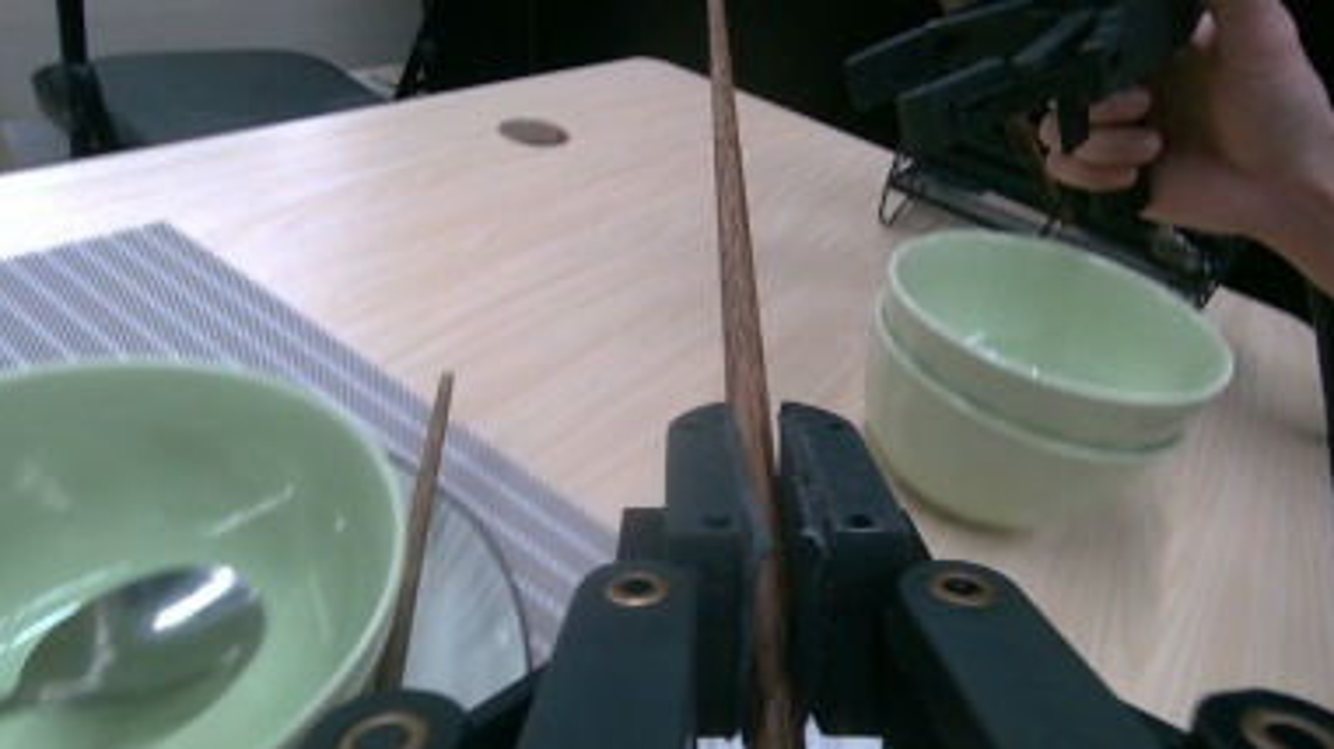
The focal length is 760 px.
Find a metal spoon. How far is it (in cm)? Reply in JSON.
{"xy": [169, 631], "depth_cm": 18.5}
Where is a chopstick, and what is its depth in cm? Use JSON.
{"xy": [428, 463], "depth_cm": 22.6}
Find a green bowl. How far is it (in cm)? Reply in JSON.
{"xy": [127, 467], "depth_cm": 18.8}
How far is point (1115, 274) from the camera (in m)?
0.32
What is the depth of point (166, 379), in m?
0.18
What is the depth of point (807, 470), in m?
0.09
